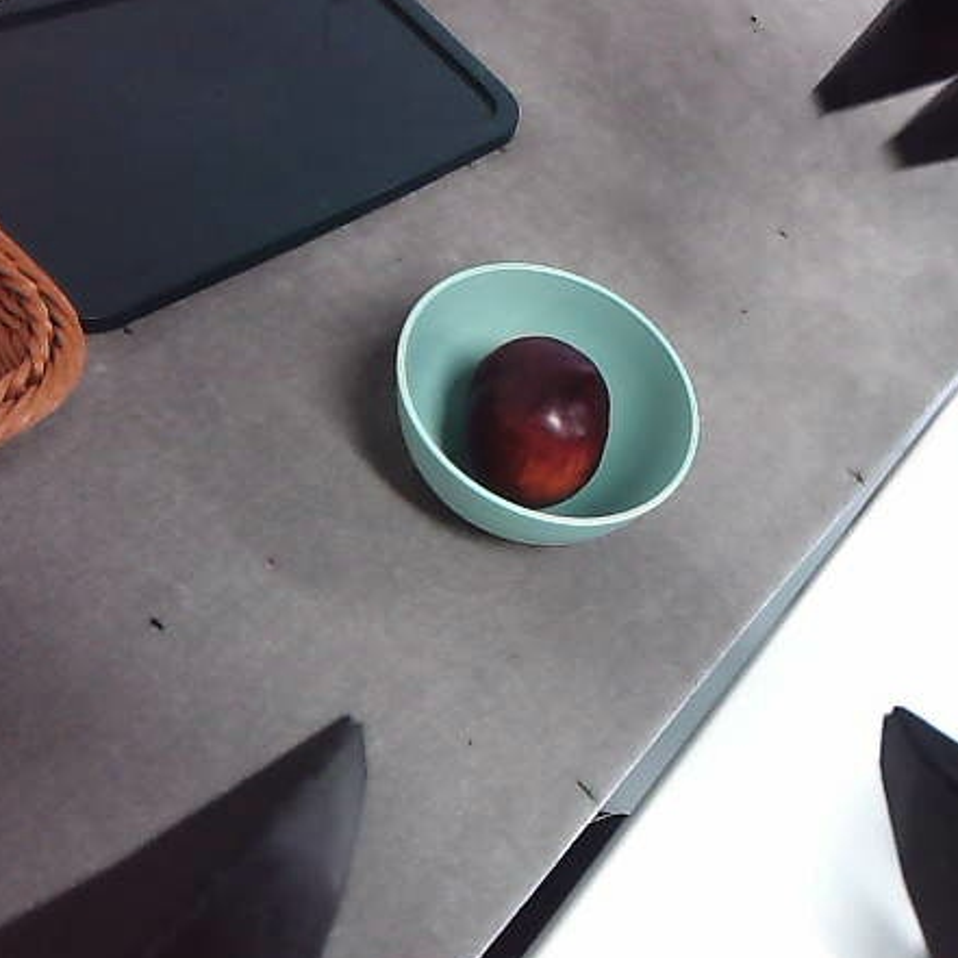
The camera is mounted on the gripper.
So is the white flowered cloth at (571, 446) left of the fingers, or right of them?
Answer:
not in this picture
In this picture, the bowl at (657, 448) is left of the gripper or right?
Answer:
right
